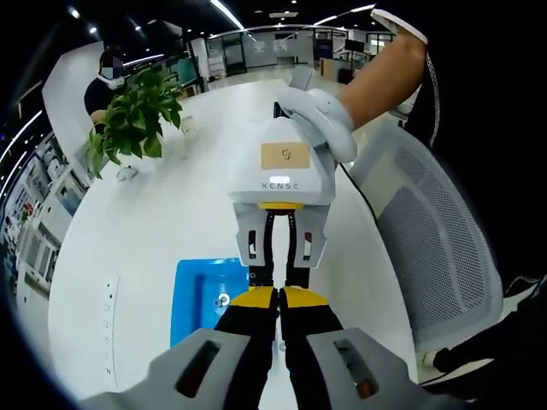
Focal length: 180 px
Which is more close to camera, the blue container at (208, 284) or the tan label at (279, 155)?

The tan label is the nearer one.

